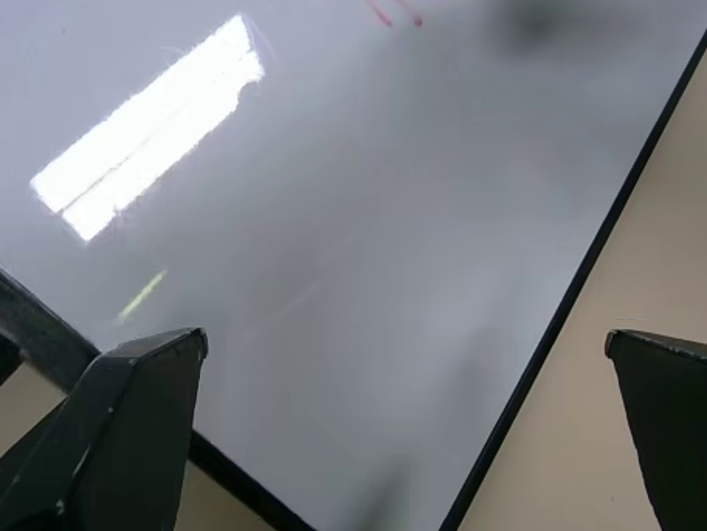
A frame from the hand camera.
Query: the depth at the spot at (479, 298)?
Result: roughly 0.161 meters
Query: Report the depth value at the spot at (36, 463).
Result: roughly 0.061 meters
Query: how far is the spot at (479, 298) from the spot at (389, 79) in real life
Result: roughly 0.063 meters
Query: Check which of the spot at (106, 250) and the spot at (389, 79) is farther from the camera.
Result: the spot at (389, 79)
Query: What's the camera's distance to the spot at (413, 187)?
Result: roughly 0.160 meters
